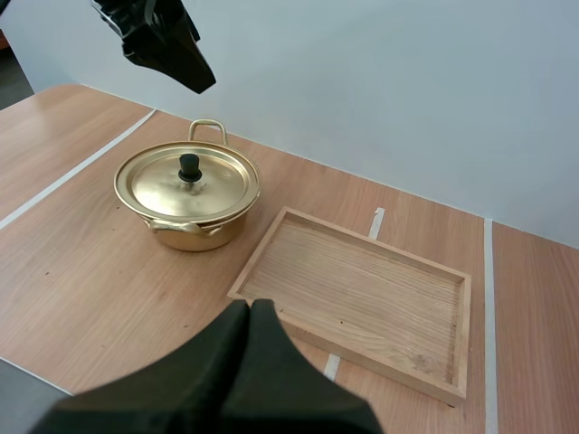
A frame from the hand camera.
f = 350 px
The distance from the wooden tray at (362, 289) to the lid at (187, 183) is 24.6 centimeters.
Measured along its longest side, the wooden tray at (362, 289) is about 26.0 centimeters.
